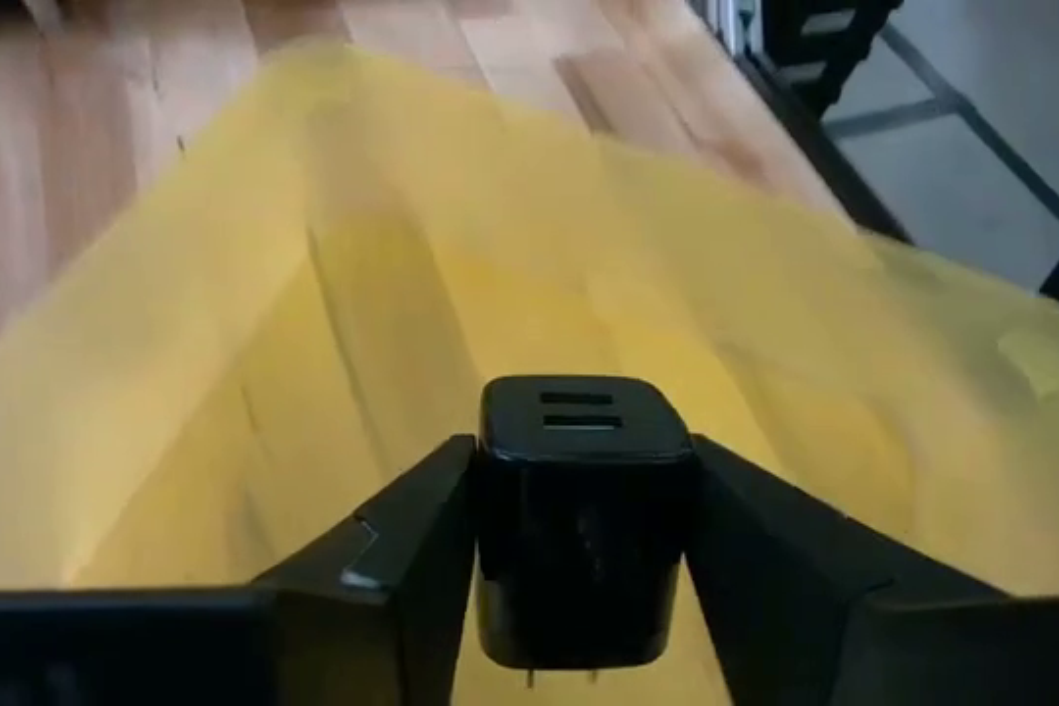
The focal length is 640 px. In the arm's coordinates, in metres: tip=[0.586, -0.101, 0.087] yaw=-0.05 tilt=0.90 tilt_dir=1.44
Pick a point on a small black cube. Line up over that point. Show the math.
Small black cube: pixel (585, 514)
Where the gripper would land: (590, 469)
Error right in the image ≈ -0.004 m
Error up in the image ≈ -0.014 m
Image right, in the arm's axes = (cos(yaw), sin(yaw)) = (cos(-0.05), sin(-0.05)) = (0.999, -0.050)
Image up, in the arm's axes = (-sin(yaw), cos(yaw)) = (0.050, 0.999)
Move = error right * image right + error up * image up = -0.004 * (0.999, -0.050) + (-0.014) * (0.050, 0.999) = (-0.005, -0.014) m
Target = tip + move = (0.586, -0.101) + (-0.005, -0.014) = (0.581, -0.115) m
Distance to move = sqrt((-0.005)^2 + (-0.014)^2) = 0.015 m
Lined up before the move (within 0.02 m)? 0.015 < 0.02, so yes
